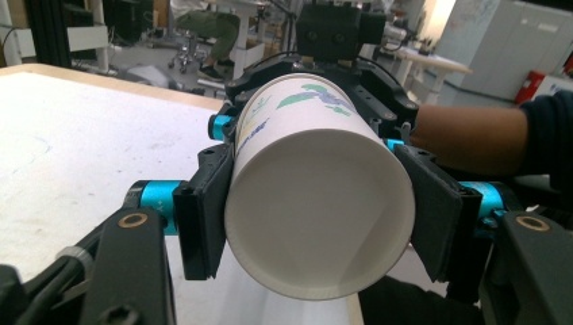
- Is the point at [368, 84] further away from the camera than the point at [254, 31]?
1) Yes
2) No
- 2
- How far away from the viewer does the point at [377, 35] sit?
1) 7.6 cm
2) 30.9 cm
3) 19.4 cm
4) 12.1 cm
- 3
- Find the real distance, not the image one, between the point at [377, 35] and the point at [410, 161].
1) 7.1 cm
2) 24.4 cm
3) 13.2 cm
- 3
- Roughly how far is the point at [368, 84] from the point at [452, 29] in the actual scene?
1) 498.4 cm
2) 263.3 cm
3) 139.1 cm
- 1
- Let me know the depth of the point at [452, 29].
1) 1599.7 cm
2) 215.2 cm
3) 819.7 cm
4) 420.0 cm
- 4
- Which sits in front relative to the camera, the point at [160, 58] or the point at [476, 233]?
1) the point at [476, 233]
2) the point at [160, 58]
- 1
